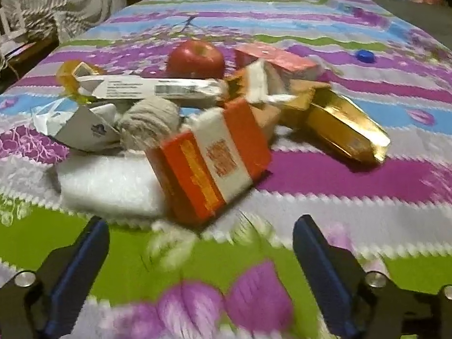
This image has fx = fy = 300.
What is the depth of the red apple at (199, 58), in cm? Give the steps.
True span: about 7.2 cm
Endpoints: (168, 57), (225, 60)
Span in the image = sqrt((225 - 168)^2 + (60 - 57)^2) = 57 px
Depth = focal length * true span / span in the image = 300 * 7.2 / 57 = 37.9 cm
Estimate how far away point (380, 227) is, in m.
0.173
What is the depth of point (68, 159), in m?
0.237
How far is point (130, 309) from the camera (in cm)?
14.3
